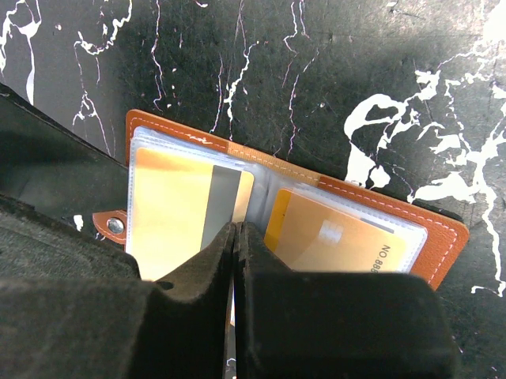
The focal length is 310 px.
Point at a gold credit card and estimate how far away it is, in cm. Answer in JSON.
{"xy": [315, 237], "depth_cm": 13.0}
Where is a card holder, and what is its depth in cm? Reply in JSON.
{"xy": [438, 237], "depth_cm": 11.7}
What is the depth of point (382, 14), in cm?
10.3
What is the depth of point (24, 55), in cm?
17.7
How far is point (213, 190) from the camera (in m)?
0.143
